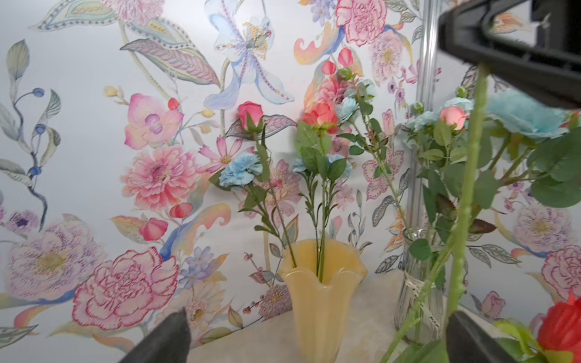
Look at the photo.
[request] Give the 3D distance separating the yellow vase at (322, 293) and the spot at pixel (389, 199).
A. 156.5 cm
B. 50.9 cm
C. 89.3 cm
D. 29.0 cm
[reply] B.
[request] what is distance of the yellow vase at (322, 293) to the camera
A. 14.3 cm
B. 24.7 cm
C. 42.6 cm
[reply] C.
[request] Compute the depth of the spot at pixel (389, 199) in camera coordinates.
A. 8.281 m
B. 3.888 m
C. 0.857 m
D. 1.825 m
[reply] C.
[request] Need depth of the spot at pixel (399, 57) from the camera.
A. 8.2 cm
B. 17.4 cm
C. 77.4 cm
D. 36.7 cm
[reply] C.
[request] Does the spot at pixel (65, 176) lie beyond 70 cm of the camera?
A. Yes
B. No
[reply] B.
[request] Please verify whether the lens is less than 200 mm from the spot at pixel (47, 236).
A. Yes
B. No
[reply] B.
